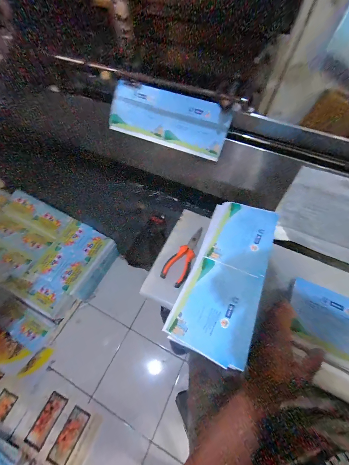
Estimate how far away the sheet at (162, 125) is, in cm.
49.8
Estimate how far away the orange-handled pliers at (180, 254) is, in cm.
45.2
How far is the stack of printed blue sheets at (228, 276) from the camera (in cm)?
37.4
